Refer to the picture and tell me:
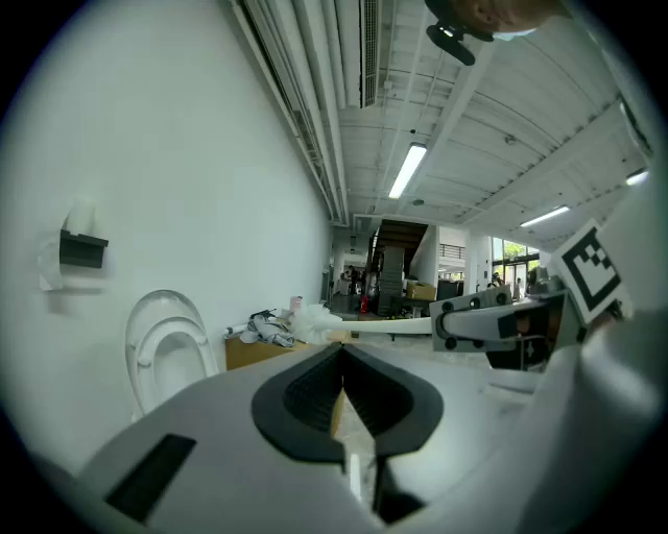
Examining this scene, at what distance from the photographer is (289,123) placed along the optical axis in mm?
1222

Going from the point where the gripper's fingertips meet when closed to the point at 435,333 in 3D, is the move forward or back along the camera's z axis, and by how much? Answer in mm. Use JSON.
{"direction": "forward", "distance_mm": 34}

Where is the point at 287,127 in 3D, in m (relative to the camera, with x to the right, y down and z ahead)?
(-0.519, -1.494, 1.342)

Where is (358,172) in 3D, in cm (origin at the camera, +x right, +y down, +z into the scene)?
(40.1, -163.7, 251.8)

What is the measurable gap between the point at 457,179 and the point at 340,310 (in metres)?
3.757

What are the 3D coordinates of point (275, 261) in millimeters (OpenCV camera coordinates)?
(-621, -44, 1554)

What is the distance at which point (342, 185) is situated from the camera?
2349 mm

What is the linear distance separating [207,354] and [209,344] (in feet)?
0.140

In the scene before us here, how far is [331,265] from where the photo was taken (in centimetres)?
419.8

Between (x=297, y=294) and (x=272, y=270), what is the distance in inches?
33.39

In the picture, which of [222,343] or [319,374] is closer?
[319,374]

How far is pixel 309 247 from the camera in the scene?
262.4 cm

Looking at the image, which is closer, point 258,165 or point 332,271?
point 258,165

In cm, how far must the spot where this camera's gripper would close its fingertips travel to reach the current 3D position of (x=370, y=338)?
312.1

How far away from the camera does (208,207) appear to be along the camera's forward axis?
0.713 meters

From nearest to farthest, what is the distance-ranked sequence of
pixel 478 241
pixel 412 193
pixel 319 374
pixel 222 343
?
1. pixel 319 374
2. pixel 222 343
3. pixel 412 193
4. pixel 478 241

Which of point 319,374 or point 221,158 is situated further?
point 221,158

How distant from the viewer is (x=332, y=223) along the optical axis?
13.848ft

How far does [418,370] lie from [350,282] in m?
4.348

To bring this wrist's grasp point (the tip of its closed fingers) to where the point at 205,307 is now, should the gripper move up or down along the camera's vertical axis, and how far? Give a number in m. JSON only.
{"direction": "down", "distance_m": 0.189}

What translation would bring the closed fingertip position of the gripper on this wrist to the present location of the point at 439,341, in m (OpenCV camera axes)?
(0.101, 0.027, 0.029)

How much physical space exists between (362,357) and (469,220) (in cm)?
423.9

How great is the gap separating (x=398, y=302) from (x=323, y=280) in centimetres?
188.3

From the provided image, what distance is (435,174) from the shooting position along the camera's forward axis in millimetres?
2164

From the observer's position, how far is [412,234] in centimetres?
422.1

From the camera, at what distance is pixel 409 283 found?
139.75 inches

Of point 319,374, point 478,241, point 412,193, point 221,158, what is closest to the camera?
point 319,374
